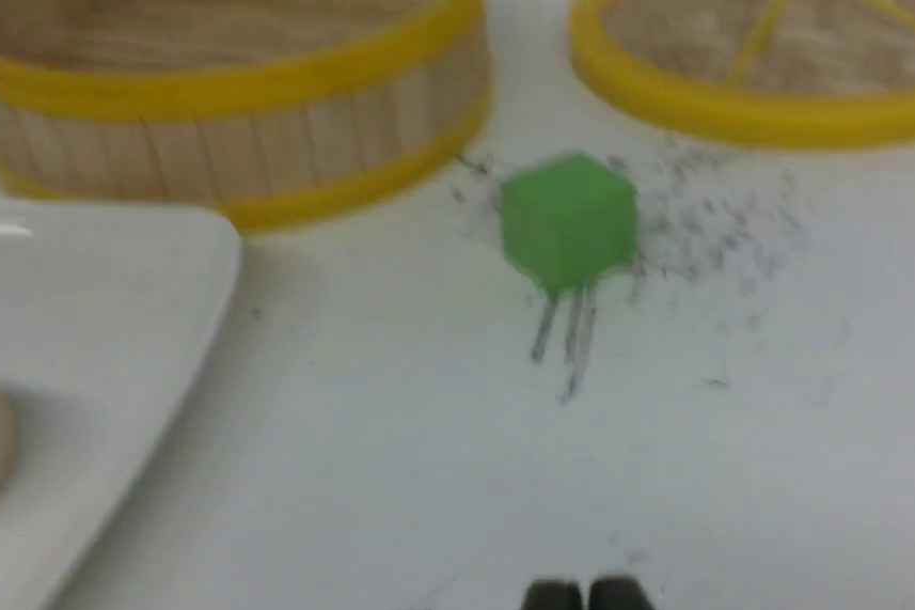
### How wide must the gripper open to fit around the cube at (570,215)? [inches] Roughly is fine. Just the number.
2

### What distance separates the plate at (67,295) from the camera? [inches] Roughly is fine. Just the number.
13

